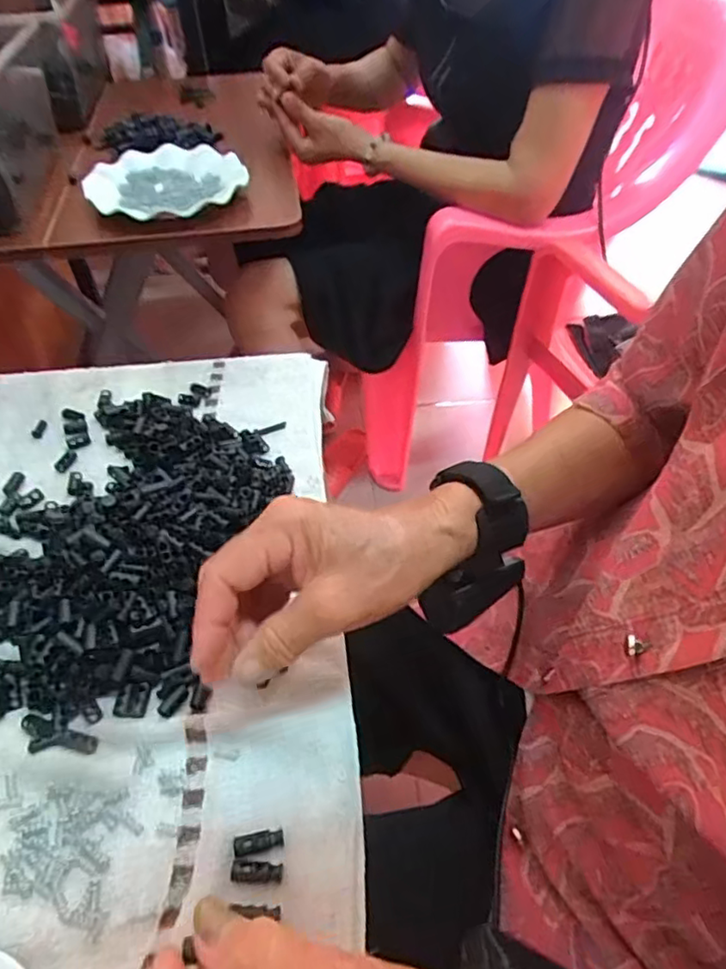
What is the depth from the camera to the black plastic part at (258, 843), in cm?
29.9
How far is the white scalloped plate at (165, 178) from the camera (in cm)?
73.6
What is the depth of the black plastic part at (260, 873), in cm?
29.0
